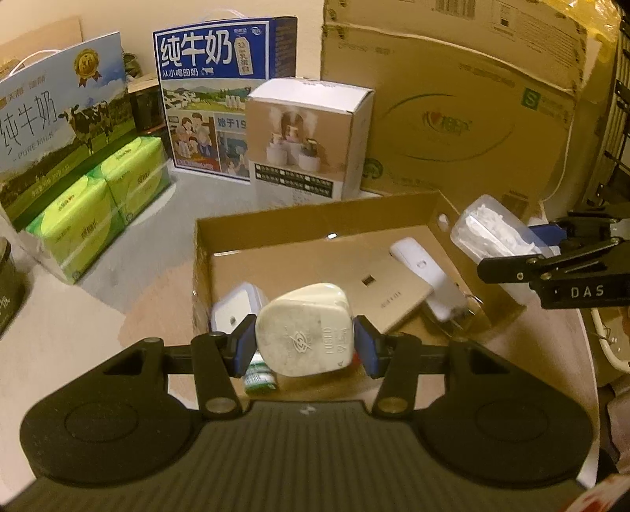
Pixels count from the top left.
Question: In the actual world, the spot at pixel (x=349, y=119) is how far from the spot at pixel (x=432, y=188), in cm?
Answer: 23.1 cm.

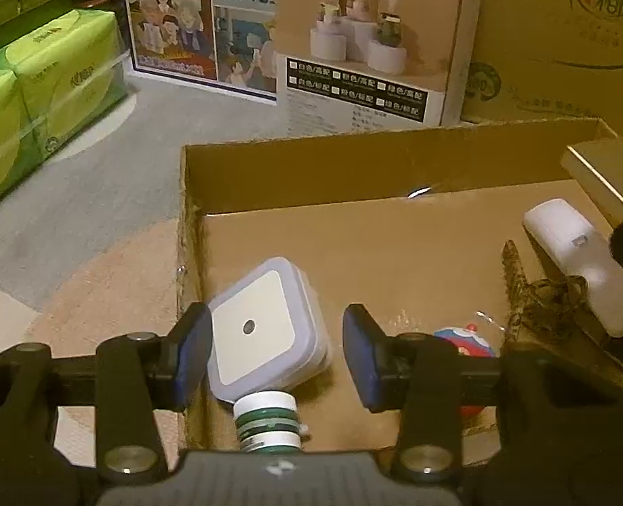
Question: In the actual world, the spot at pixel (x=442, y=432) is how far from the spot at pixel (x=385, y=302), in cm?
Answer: 24.7 cm.

